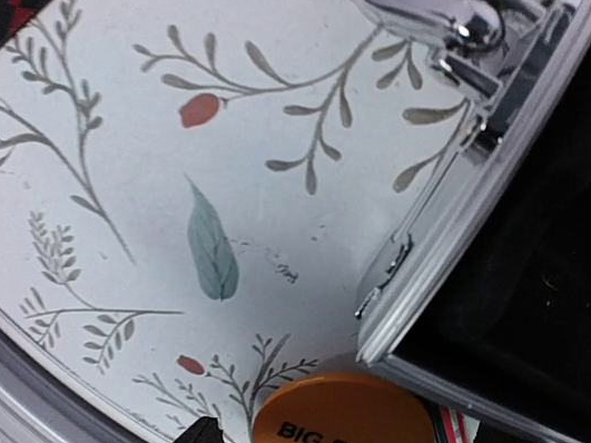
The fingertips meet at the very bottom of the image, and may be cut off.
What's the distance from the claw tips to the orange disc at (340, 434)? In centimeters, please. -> Estimated at 0.6 cm.
